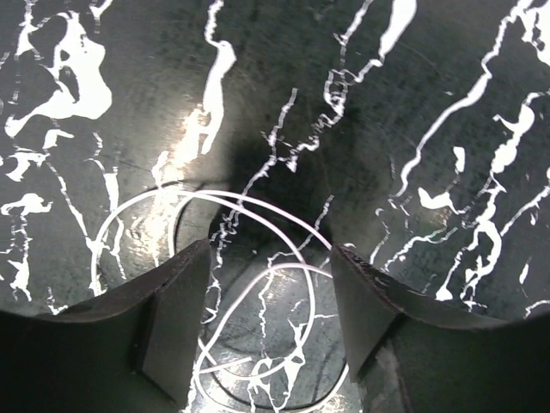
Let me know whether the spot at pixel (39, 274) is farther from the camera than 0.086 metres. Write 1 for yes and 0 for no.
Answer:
1
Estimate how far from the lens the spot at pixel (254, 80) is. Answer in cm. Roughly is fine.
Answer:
around 14 centimetres
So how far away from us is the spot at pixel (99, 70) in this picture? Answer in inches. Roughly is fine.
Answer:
around 5 inches
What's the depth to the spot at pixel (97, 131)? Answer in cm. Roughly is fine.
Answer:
around 14 centimetres
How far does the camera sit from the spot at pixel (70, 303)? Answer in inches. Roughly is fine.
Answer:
around 7 inches
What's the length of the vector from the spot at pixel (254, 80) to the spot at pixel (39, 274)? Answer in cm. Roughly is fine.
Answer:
around 14 centimetres
